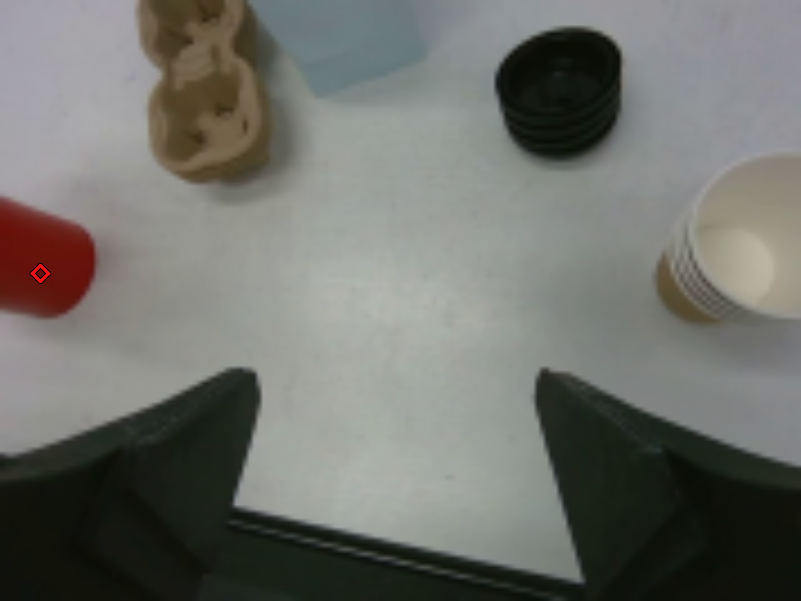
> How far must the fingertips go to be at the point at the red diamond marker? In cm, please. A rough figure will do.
45 cm
